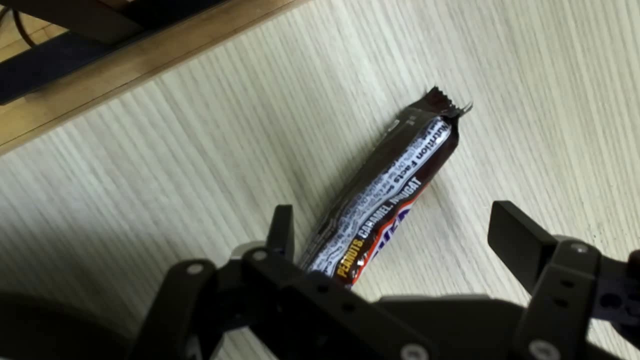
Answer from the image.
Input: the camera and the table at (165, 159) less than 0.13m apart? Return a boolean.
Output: false
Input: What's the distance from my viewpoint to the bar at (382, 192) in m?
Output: around 0.160m
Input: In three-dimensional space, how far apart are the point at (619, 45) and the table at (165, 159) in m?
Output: around 0.234m
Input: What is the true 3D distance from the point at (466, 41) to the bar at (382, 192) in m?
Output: around 0.087m
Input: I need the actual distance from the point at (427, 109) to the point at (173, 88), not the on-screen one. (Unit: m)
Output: around 0.117m
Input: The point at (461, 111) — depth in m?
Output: around 0.158m
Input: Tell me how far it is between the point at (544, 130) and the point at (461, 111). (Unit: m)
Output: around 0.065m
